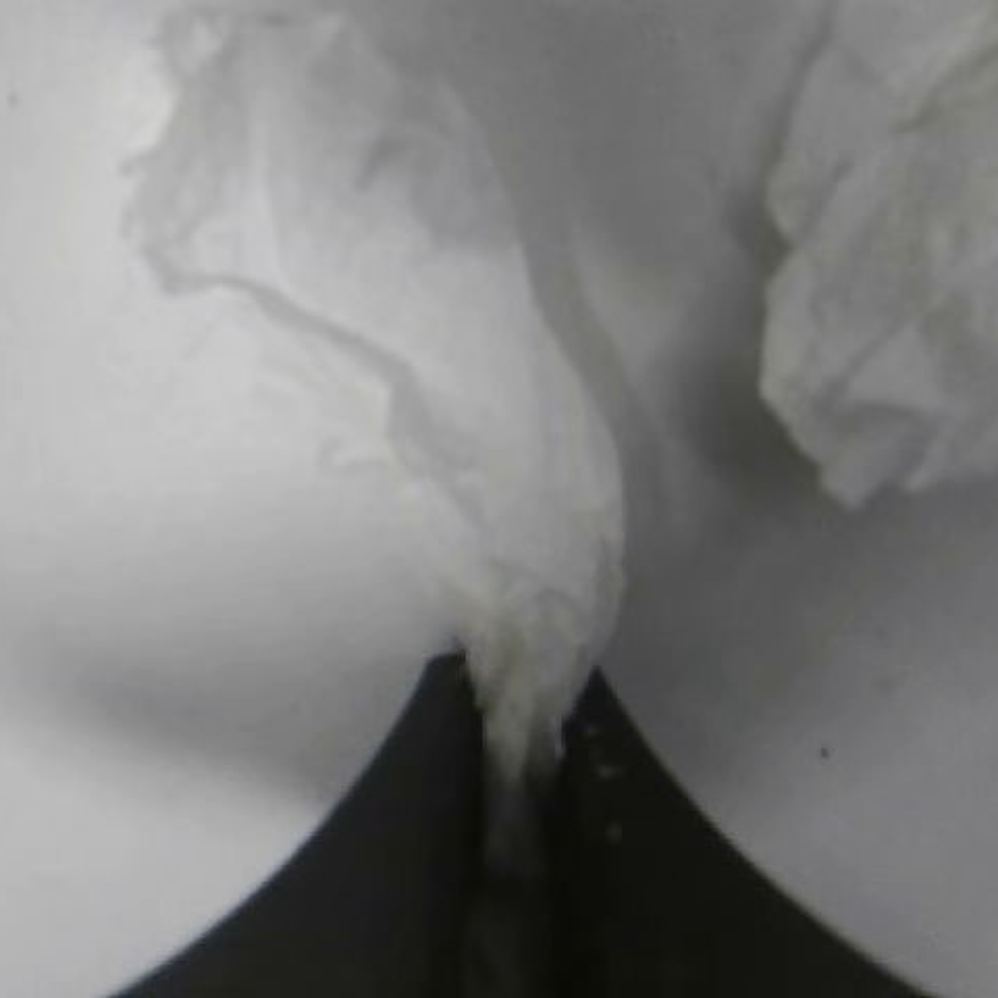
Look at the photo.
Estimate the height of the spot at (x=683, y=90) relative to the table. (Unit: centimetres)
0.0
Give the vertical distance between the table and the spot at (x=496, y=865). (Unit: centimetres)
1.7
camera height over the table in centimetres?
10.6
